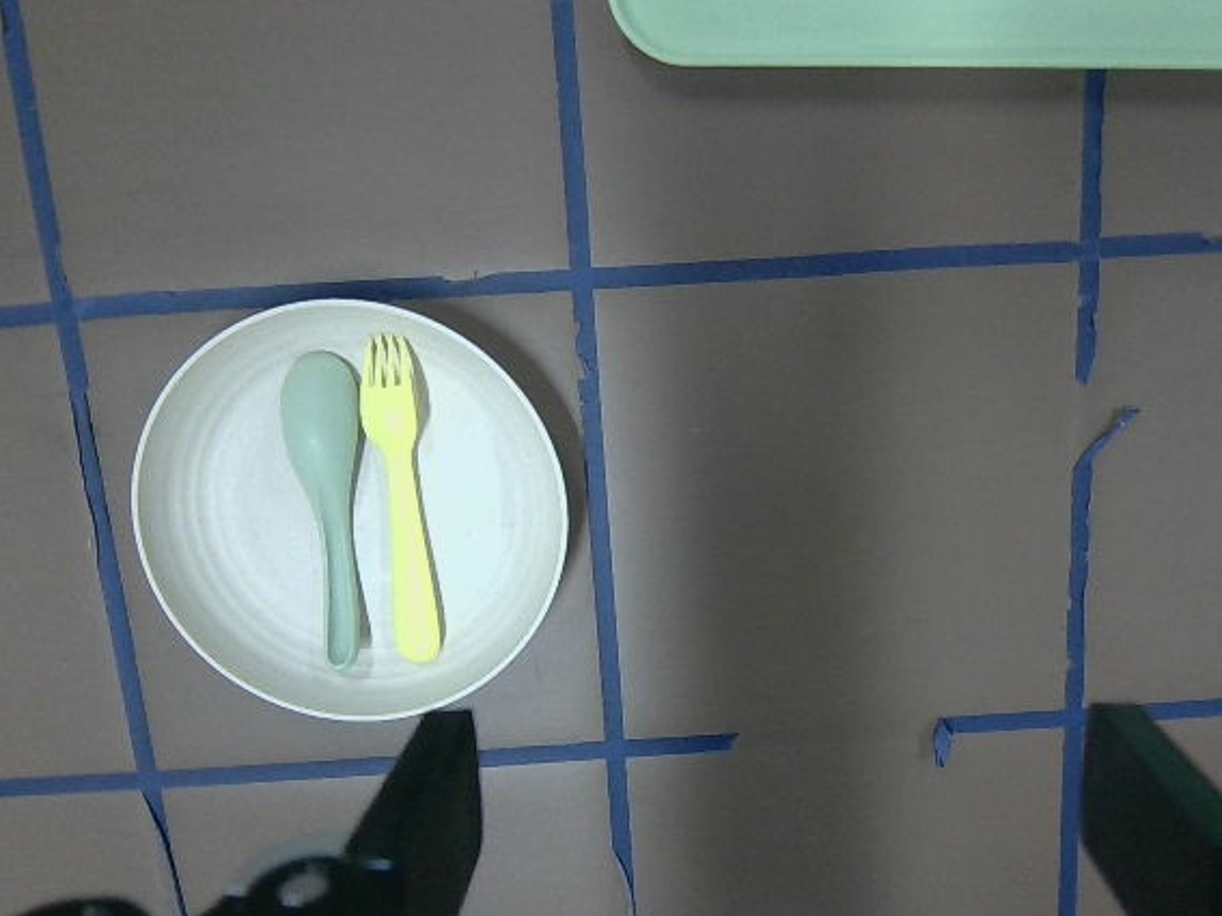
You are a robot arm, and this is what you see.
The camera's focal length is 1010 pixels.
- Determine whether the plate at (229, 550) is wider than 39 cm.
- No
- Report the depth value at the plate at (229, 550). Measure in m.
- 0.48 m
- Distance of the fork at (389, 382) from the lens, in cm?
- 46 cm
